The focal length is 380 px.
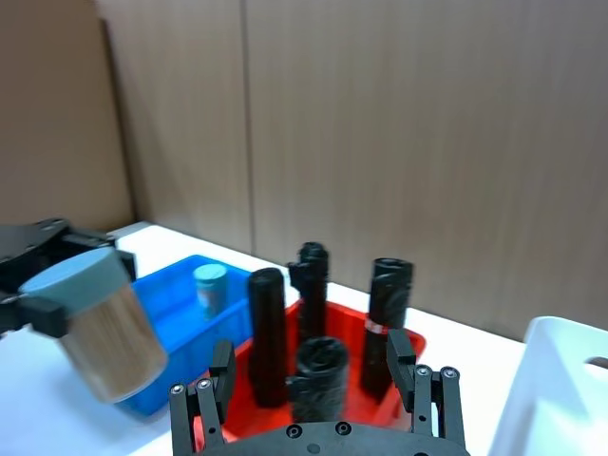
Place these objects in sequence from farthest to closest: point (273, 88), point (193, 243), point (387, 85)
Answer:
point (193, 243)
point (273, 88)
point (387, 85)

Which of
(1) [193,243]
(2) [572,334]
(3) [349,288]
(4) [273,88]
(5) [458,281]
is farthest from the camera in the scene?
(1) [193,243]

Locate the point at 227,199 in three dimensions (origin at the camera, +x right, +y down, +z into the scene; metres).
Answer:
(-0.156, -0.059, 0.781)

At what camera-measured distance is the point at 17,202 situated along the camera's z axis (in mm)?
735

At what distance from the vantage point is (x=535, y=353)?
0.408m

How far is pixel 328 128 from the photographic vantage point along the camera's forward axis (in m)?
0.608

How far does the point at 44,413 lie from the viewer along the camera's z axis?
1.370ft

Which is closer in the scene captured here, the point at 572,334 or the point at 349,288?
the point at 572,334

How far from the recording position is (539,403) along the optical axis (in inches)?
16.97

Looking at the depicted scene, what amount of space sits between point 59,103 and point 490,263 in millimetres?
856

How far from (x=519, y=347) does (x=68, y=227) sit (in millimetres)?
577

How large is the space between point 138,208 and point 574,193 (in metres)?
0.911

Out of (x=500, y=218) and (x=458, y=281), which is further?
(x=458, y=281)

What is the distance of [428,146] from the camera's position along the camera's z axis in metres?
0.531

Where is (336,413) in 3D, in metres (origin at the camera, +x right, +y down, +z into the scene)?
(0.026, 0.138, 0.278)

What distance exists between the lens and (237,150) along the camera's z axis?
72.5 cm

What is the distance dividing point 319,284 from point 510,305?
29.6 cm

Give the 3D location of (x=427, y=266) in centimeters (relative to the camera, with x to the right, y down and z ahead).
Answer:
(19.9, 6.0, 59.0)

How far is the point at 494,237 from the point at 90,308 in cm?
50.2

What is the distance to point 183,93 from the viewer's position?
74.7cm

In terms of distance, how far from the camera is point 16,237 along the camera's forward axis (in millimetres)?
232

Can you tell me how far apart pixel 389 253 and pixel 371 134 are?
0.638ft

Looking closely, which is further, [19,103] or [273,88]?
[19,103]
